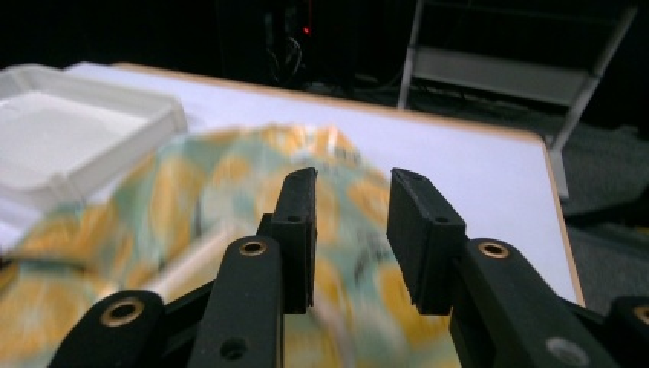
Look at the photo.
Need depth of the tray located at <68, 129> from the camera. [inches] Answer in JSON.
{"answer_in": 17.2}
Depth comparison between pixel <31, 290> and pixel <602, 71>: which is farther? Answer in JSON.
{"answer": "pixel <602, 71>"}
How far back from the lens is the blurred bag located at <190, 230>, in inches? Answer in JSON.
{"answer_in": 10.9}
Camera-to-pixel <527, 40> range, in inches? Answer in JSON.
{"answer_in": 56.2}
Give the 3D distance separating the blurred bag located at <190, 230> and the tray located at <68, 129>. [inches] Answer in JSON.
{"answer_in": 11.8}
